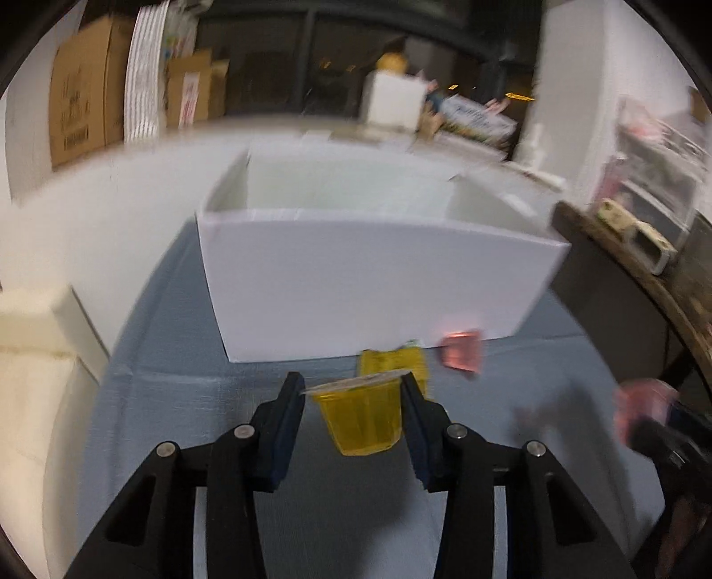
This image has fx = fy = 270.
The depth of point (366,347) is 21.1 cm.
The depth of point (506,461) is 6.3 cm.
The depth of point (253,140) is 34.2 cm.
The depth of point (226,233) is 12.3 cm.
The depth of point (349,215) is 13.5 cm.
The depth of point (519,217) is 23.6 cm.
